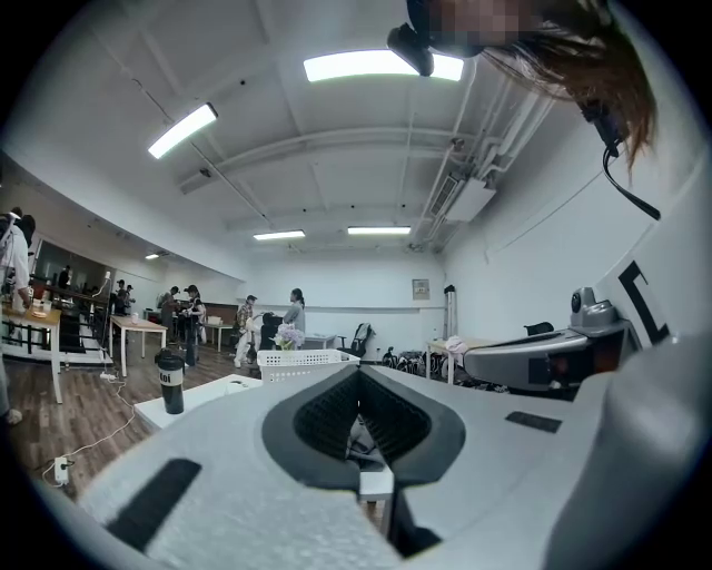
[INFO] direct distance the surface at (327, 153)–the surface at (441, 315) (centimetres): 445
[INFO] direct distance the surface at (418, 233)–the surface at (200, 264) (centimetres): 537
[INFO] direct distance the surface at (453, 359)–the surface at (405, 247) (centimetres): 325
